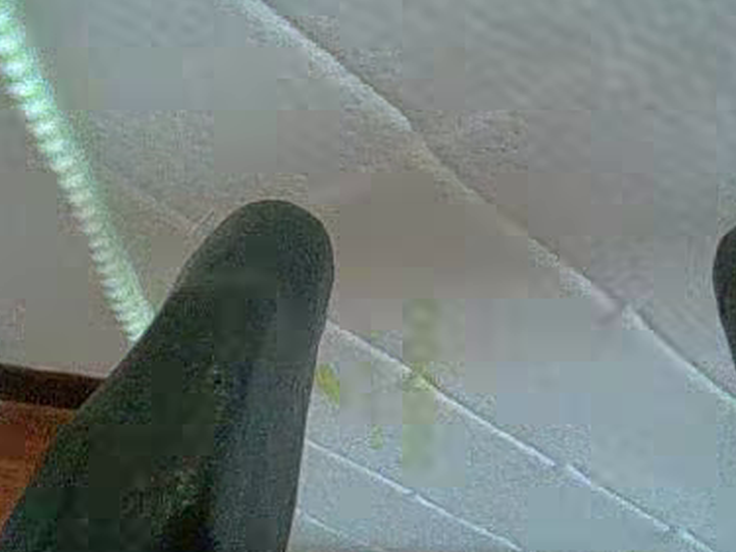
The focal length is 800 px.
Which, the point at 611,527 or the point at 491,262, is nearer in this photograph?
the point at 491,262

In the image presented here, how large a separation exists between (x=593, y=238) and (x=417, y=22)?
9.2 cm

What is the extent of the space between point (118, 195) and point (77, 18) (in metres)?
0.08

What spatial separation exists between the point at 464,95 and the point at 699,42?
5.9 cm

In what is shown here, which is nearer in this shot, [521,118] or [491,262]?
[521,118]

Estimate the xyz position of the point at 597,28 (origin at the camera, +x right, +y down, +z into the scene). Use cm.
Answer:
(5.1, -5.5, 17.1)

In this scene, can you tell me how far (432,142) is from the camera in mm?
216

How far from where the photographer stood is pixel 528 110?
0.20m

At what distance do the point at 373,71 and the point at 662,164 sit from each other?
7.9 cm

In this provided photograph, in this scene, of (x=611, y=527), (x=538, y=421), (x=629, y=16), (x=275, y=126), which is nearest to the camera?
(x=629, y=16)

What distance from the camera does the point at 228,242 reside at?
0.09 m

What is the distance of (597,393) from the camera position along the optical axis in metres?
0.32

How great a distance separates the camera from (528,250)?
0.814 ft

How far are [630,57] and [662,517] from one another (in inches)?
12.93

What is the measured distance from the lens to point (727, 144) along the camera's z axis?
19.0 centimetres

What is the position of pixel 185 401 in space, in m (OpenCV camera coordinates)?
(-0.014, 0.010, 0.067)

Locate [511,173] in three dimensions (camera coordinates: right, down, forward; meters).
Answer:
(0.040, -0.029, 0.219)

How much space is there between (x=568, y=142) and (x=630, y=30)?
0.04 m

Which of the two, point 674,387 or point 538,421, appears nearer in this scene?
point 674,387

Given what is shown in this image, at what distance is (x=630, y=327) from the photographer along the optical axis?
0.27 metres

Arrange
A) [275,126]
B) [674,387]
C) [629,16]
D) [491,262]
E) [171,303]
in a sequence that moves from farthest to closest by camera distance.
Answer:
[674,387]
[491,262]
[275,126]
[629,16]
[171,303]

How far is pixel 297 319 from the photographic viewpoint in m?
0.09

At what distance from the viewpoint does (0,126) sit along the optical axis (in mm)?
258
